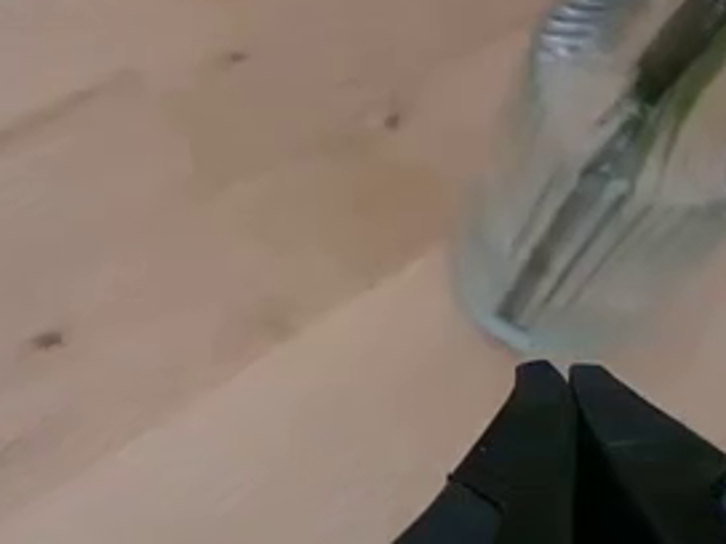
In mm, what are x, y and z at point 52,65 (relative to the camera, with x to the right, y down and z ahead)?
(-89, -60, 265)

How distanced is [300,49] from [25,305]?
0.112 m

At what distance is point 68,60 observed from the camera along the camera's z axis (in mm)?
266

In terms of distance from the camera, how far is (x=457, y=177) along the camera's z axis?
0.859 ft

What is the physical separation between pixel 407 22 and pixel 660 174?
0.475 ft

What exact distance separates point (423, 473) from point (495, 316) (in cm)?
4.5

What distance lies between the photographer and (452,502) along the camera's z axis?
2.74 inches

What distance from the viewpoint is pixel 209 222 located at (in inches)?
9.75

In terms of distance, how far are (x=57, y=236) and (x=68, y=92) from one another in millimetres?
47

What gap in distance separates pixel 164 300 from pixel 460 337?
80 mm

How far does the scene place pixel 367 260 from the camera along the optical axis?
24.7 cm

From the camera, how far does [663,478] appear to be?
7.1 cm

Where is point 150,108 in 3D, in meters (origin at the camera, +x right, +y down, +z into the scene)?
(-0.061, -0.048, 0.262)

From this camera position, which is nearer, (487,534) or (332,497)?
(487,534)

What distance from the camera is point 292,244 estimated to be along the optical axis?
0.247 meters

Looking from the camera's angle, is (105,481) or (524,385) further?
(105,481)

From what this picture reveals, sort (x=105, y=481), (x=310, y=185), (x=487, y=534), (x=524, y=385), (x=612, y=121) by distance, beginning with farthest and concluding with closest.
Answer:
(x=310, y=185)
(x=105, y=481)
(x=612, y=121)
(x=524, y=385)
(x=487, y=534)

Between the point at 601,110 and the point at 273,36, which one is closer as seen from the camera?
the point at 601,110

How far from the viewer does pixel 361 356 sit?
23.5 cm

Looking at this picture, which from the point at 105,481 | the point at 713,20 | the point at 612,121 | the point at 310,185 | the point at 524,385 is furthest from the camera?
the point at 310,185

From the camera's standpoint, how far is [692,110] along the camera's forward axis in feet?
0.511

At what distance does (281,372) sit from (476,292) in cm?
5.6

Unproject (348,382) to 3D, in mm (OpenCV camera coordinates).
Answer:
(-3, 29, 231)
